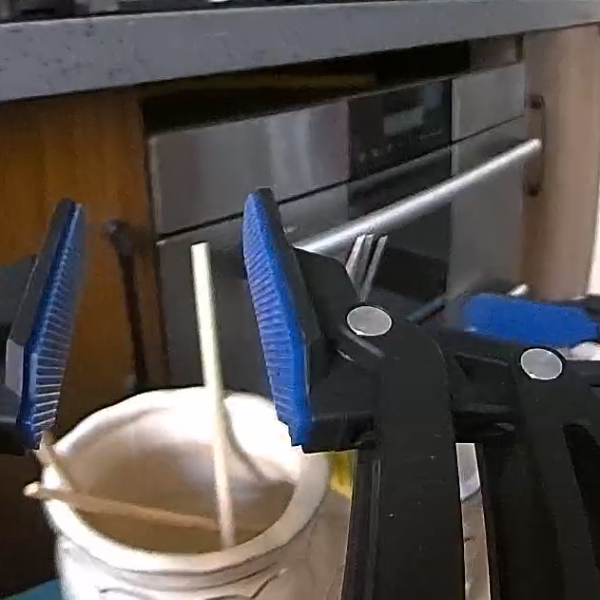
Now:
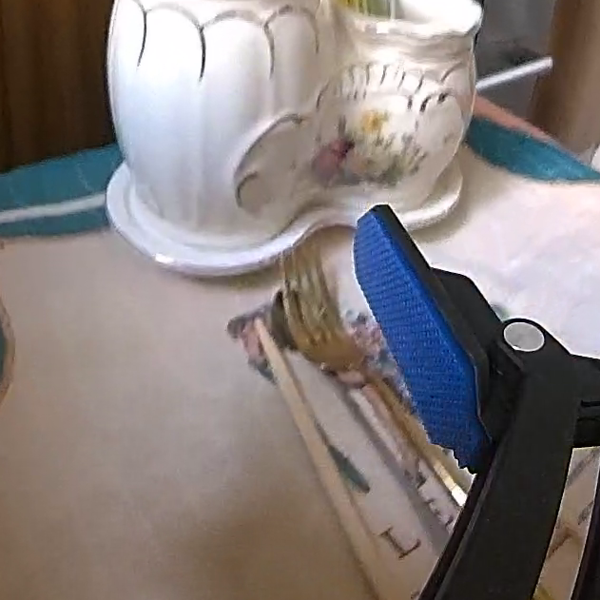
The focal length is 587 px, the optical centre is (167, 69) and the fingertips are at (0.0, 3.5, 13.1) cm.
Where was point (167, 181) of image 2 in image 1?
out of view
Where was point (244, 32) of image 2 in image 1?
out of view
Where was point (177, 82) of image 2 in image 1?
out of view
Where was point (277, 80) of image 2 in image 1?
out of view
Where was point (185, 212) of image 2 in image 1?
out of view
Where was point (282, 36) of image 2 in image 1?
[273, 599]
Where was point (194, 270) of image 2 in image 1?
out of view
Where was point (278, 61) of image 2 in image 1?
out of view
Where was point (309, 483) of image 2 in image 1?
out of view
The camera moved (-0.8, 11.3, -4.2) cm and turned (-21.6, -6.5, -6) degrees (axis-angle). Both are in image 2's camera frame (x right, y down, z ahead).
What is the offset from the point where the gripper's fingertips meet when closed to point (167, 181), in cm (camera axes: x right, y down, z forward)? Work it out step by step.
Match in image 1: out of view, so can't triangulate
Depth ~ 22.9 cm
Right of the camera = (x - centre x) * depth / focal length = (167 - 167) * 22.9 / 587 = 0.0 cm
Down from the camera = (y - centre y) * depth / focal length = (181 - 69) * 22.9 / 587 = 4.4 cm
Offset = (right, down, depth) - fingertips = (0.0, 4.4, 22.9) - (0.0, 3.5, 13.1) = (0.0, 0.9, 9.8) cm
If I closed now, would that point be between the fingertips? no
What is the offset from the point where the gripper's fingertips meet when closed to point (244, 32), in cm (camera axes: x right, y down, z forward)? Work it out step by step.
Match in image 1: out of view, so can't triangulate
Depth ~ 19.6 cm
Right of the camera = (x - centre x) * depth / focal length = (244 - 167) * 19.6 / 587 = 2.6 cm
Down from the camera = (y - centre y) * depth / focal length = (32 - 69) * 19.6 / 587 = -1.2 cm
Offset = (right, down, depth) - fingertips = (2.6, -1.2, 19.6) - (0.0, 3.5, 13.1) = (2.6, -4.7, 6.5) cm
If I closed now, would that point be between the fingertips? no
